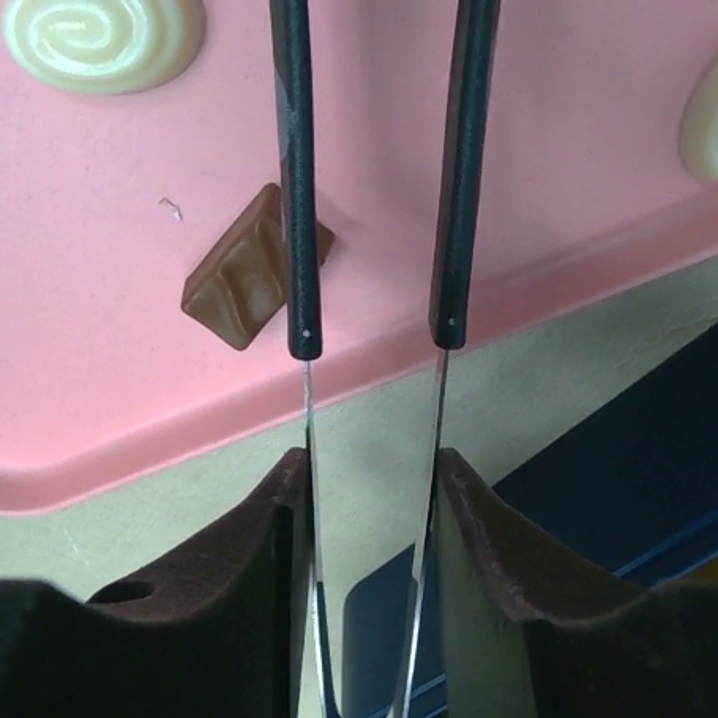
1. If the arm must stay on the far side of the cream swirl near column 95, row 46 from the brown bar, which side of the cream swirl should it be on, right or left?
left
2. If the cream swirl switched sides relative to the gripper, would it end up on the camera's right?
yes
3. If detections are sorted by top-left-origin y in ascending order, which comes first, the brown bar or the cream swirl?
the cream swirl
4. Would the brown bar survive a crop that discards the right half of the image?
yes
